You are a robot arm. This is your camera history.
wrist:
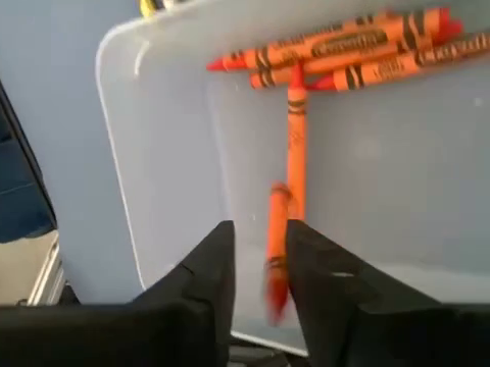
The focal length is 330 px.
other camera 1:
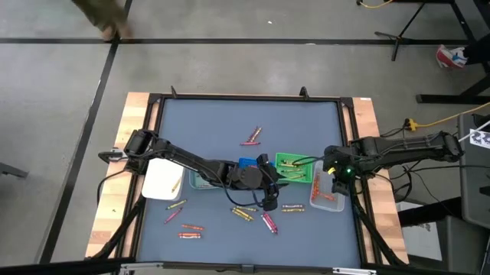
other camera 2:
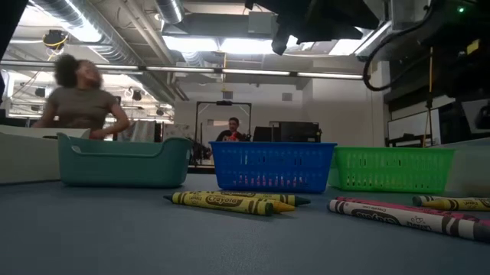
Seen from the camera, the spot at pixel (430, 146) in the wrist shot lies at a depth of 142 millimeters.
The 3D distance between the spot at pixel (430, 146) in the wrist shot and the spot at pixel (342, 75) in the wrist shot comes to 47 millimeters.
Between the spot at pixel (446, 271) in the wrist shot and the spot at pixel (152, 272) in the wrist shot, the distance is 202 millimeters.
